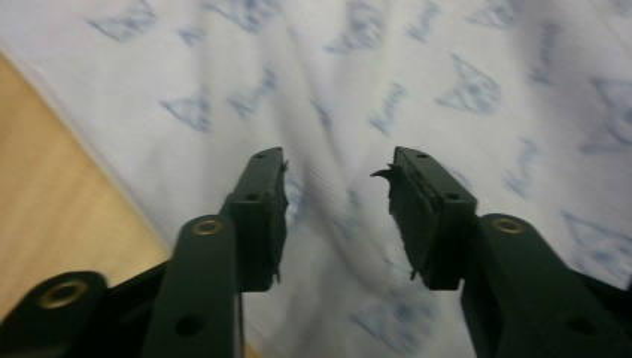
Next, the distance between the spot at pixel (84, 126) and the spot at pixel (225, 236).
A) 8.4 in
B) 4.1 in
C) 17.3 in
B
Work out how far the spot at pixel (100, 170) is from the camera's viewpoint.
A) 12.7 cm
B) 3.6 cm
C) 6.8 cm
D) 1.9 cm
A
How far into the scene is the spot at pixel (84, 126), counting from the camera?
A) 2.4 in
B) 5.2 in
B
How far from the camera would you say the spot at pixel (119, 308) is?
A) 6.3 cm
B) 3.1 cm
A
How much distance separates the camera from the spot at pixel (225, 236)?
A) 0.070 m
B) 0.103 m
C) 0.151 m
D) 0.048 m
A
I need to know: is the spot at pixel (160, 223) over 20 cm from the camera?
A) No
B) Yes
A
